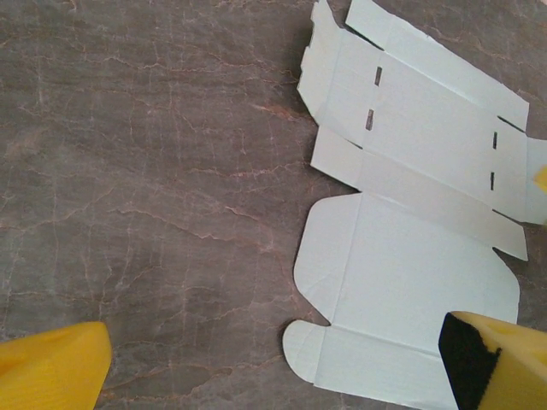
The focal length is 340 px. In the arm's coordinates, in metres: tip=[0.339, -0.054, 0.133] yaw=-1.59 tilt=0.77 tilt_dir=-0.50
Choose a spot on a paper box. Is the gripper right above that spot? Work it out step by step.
Paper box: at (410, 213)
Where the gripper would land: (194, 303)
Offset right in the picture ~ 0.175 m
Offset up in the picture ~ 0.065 m
Picture right, in the arm's axes = (cos(yaw), sin(yaw)) = (cos(-1.59), sin(-1.59)) = (-0.019, -1.000)
Picture up, in the arm's axes = (-sin(yaw), cos(yaw)) = (1.000, -0.019)
Move = offset right * picture right + offset up * picture up = 0.175 * (-0.019, -1.000) + 0.065 * (1.000, -0.019) = (0.062, -0.176) m
New position = tip + move = (0.339, -0.054) + (0.062, -0.176) = (0.401, -0.230) m
Length of the move = sqrt(0.062**2 + (-0.176)**2) = 0.187 m
Lined up (within 0.02 m)? 0.187 >= 0.02, so no
